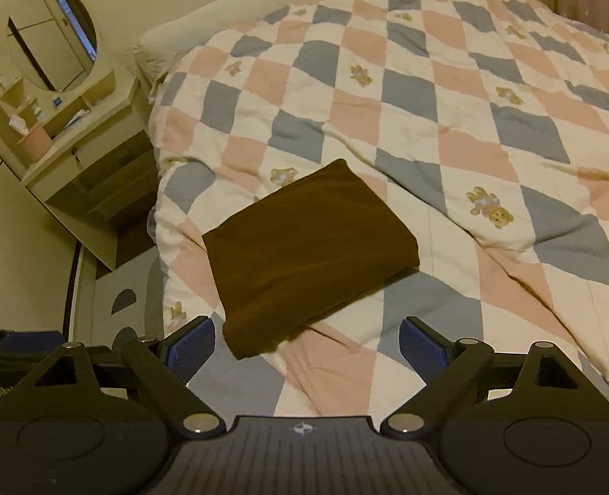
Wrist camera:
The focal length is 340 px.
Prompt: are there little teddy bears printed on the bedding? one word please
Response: yes

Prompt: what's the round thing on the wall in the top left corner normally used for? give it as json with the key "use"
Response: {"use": "looking at your reflection"}

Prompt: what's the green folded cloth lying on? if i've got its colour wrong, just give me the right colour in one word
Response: brown

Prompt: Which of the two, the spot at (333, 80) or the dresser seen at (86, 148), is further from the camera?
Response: dresser seen at (86, 148)

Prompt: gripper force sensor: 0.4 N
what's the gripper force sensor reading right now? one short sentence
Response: the gripper force sensor reads 0.4 N.

